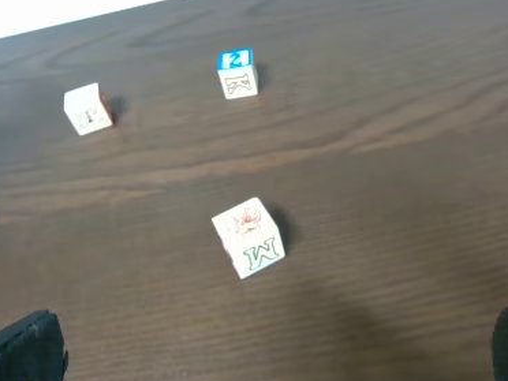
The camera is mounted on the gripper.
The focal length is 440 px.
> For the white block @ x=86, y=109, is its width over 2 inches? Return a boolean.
false
